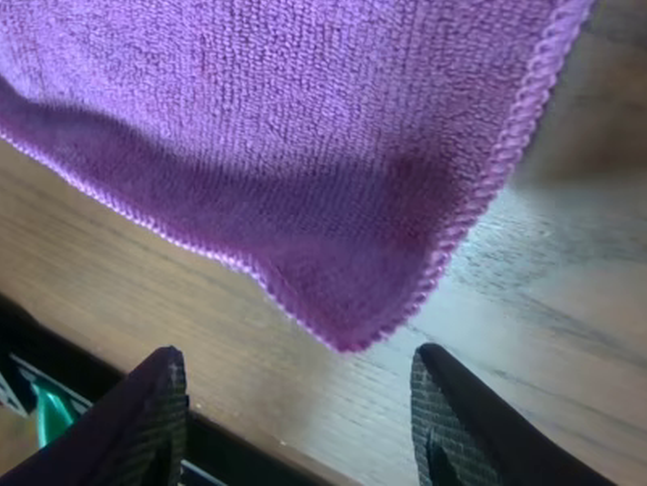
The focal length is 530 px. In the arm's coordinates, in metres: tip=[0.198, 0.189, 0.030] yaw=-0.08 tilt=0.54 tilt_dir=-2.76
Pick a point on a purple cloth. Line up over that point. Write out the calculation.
Purple cloth: at (270, 68)
Spot straight below the gripper: (335, 311)
Error right in the image ≈ -0.029 m
Error up in the image ≈ 0.037 m
Image right, in the arm's axes = (cos(yaw), sin(yaw)) = (cos(-0.08), sin(-0.08)) = (0.997, -0.080)
Image up, in the arm's axes = (-sin(yaw), cos(yaw)) = (0.080, 0.997)
Move = error right × image right + error up × image up = -0.029 × (0.997, -0.080) + 0.037 × (0.080, 0.997) = (-0.026, 0.039) m
Target = tip + move = (0.198, 0.189) + (-0.026, 0.039) = (0.172, 0.228) m
Length of the move = √((-0.026)² + 0.039²) = 0.047 m
Lined up already (within 0.02 m)? 0.047 ≥ 0.02, so no
